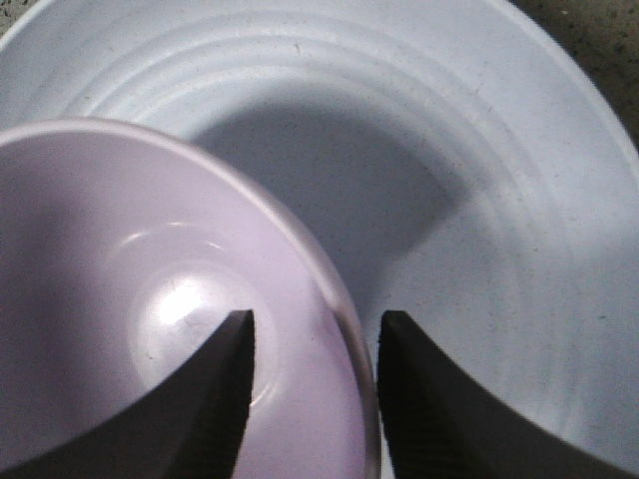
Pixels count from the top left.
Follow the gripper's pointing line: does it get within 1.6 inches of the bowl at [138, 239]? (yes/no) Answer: no
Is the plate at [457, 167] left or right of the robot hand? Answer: right
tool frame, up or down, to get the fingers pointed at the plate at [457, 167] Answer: up
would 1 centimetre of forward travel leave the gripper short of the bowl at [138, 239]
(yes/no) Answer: yes
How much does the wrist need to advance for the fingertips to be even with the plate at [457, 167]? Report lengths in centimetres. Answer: 2.7 centimetres
